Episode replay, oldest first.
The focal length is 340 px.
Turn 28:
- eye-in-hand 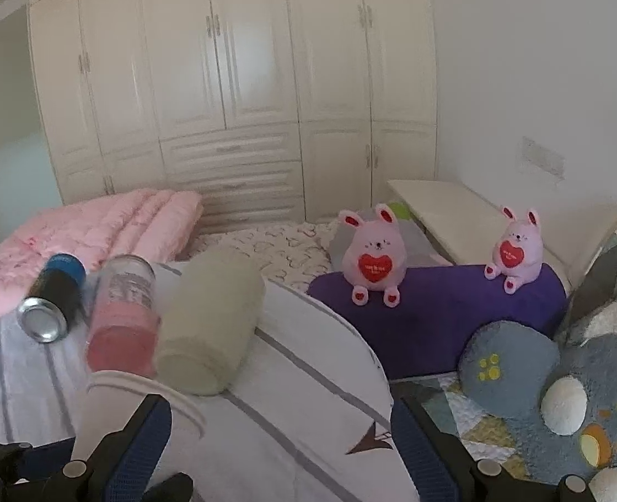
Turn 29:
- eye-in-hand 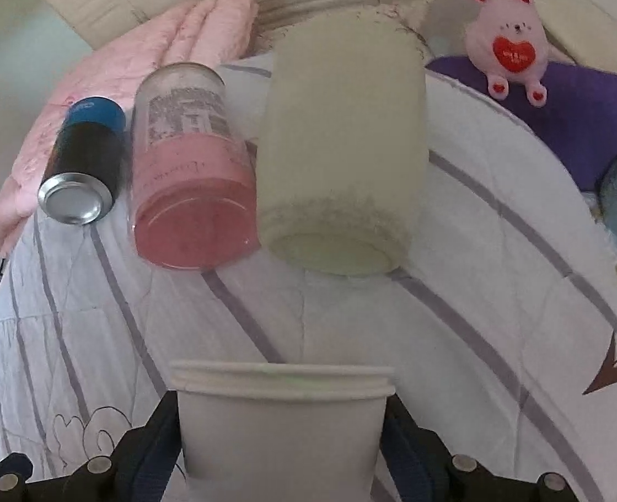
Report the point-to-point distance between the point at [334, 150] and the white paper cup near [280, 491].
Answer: ~10.3 cm.
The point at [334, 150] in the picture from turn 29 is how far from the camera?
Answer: ~11.2 cm.
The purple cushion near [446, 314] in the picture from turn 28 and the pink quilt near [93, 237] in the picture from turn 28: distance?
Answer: ~106.8 cm.
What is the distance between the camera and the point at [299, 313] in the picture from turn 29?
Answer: ~15.1 cm.
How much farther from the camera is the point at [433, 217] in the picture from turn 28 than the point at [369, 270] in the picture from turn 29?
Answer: 103.0 cm.
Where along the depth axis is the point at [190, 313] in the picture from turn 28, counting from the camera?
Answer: ~22.9 cm.
